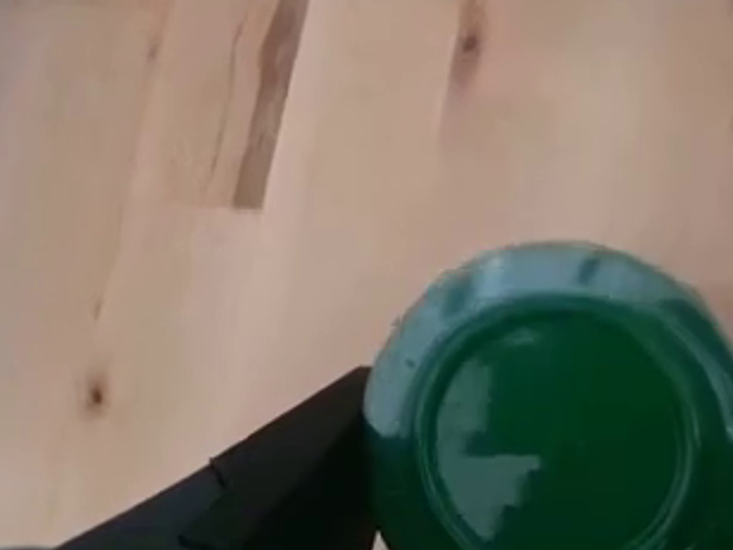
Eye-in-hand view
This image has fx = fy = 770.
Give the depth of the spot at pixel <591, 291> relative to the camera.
3.2 inches
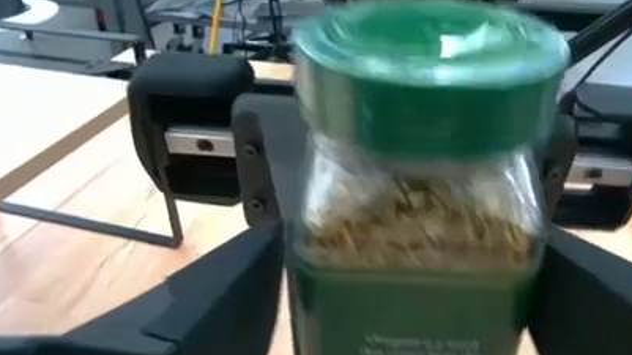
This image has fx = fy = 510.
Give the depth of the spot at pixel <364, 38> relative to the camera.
3.1 inches
